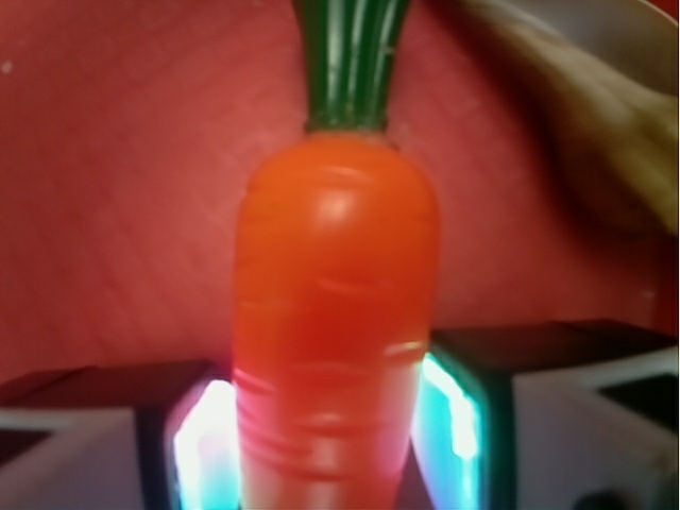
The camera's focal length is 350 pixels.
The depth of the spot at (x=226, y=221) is 7.8 cm.
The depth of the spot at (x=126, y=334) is 7.7 cm.
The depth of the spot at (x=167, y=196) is 7.8 cm.
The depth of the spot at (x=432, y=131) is 7.8 cm.
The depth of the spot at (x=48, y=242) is 7.7 cm.
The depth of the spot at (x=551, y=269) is 7.7 cm.
